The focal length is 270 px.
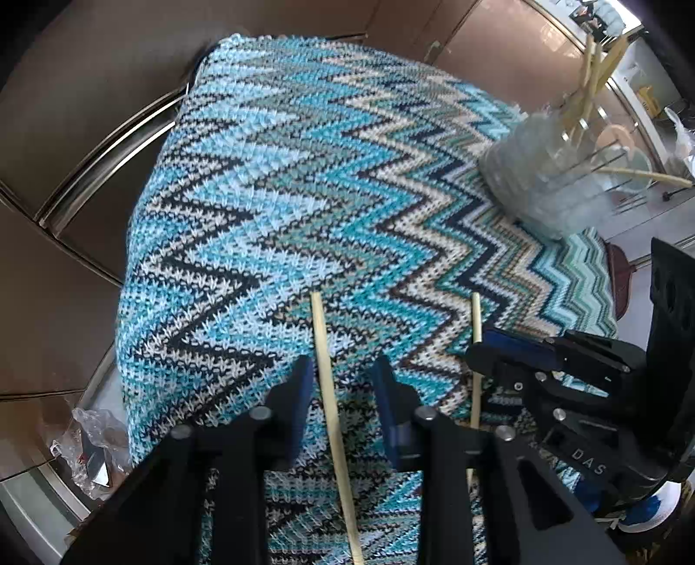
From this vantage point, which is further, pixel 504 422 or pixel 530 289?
pixel 530 289

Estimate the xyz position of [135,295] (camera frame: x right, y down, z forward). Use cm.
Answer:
(-10.7, 0.1, 10.6)

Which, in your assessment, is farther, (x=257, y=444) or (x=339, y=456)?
(x=339, y=456)

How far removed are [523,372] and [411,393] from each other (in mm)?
72

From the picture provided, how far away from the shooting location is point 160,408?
3.88 inches

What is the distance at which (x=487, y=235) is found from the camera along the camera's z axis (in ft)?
0.60

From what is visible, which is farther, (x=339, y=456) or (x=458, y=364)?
(x=458, y=364)

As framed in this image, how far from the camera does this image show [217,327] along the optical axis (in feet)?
0.39

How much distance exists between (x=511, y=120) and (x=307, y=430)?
1.405 feet

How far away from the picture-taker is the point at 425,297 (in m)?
0.15

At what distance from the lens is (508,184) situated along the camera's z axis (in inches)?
7.07

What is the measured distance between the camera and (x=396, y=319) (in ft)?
0.48

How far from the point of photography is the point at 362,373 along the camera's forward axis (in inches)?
5.26

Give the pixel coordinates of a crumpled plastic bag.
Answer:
(91, 456)

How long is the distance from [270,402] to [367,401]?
61 mm

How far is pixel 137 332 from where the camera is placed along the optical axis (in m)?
0.10

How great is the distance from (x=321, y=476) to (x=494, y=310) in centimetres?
15.6

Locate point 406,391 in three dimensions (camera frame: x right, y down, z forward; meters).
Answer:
(0.024, 0.038, 0.095)
